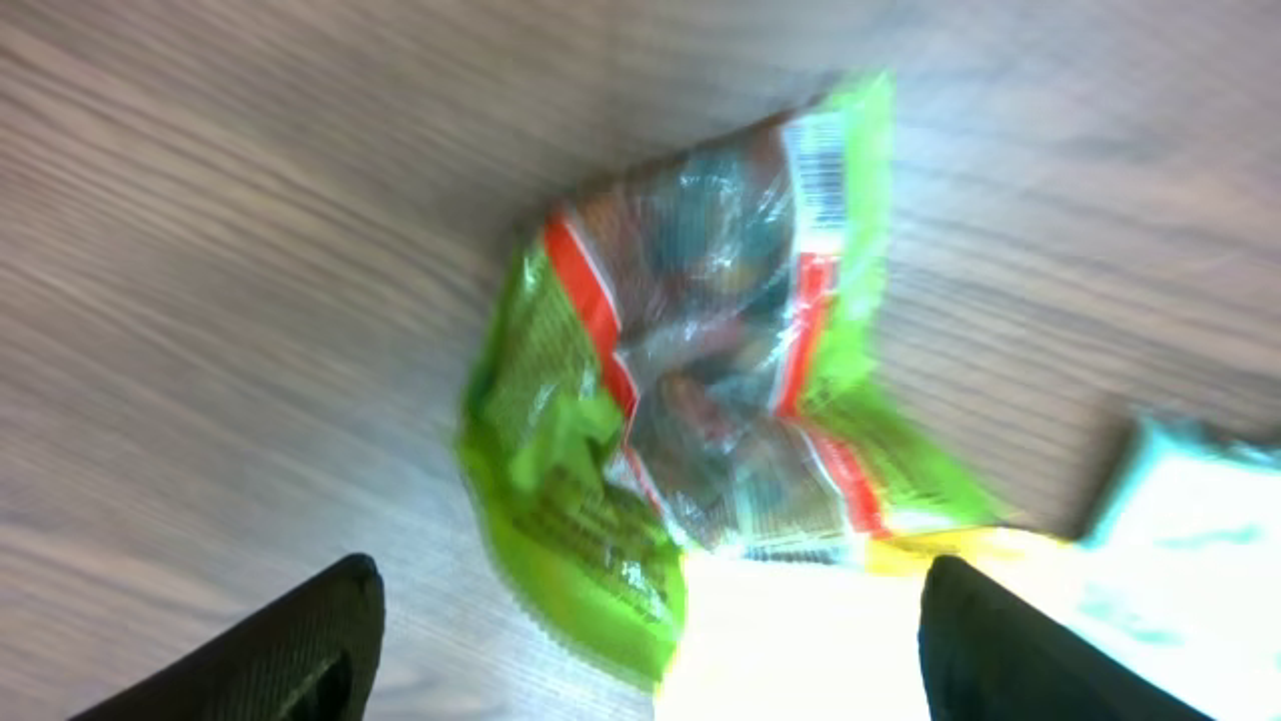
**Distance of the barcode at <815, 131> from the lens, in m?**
approximately 0.174 m

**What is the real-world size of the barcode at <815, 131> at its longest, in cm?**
approximately 3.7 cm

